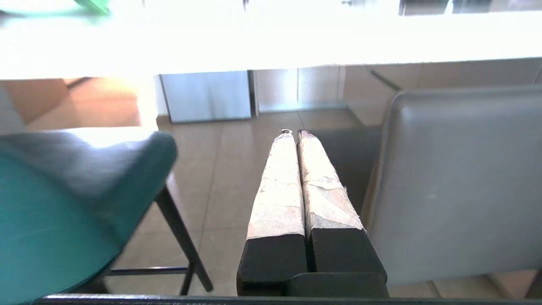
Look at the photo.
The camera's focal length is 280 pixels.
is the spot at pixel [19, 213] nearer to camera compared to the spot at pixel [179, 171]
Reply YES or NO.
YES
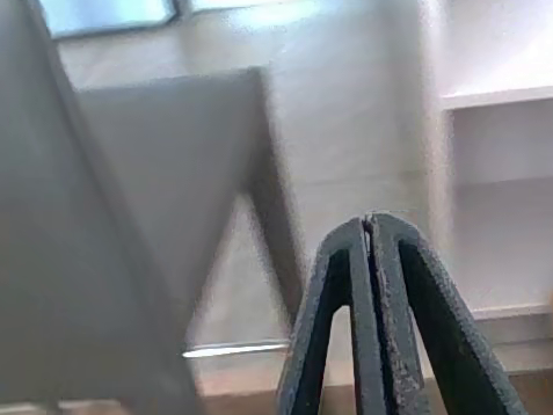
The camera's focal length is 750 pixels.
is the spot at pixel [154, 55] nearer to camera compared to the spot at pixel [537, 221]
Reply YES or NO.
NO
